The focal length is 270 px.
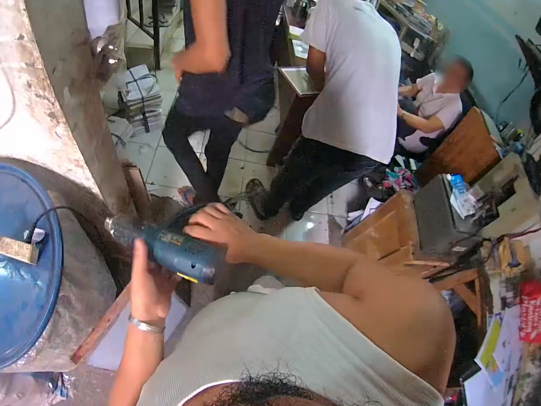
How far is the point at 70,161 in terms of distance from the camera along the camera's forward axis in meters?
0.529

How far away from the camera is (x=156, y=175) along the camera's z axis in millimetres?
1508

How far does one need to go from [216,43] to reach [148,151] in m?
1.227

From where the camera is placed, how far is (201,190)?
1193 millimetres

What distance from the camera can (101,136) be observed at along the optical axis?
57.8cm

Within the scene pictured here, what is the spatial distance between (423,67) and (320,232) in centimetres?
170.6

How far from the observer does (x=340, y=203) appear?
5.683 feet

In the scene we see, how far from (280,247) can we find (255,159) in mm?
1268

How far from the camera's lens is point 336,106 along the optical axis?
81.5 cm

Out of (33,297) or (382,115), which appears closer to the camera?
(33,297)

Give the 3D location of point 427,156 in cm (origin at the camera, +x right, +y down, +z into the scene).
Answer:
(93.3, -24.3, 138.4)

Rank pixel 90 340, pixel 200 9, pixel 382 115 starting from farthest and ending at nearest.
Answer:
pixel 382 115 → pixel 90 340 → pixel 200 9

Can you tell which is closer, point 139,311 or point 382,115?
point 139,311

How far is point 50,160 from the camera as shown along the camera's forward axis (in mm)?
528

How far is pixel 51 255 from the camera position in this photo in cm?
44.7

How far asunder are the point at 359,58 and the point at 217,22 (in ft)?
1.674

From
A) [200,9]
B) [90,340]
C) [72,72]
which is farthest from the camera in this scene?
[90,340]

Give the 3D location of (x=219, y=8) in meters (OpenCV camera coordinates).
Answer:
(-0.080, -0.391, 0.442)

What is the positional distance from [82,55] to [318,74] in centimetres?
84.3

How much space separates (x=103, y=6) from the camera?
0.343 metres

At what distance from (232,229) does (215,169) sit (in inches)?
27.77

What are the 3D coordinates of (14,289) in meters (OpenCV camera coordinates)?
(-0.544, 0.211, 0.380)
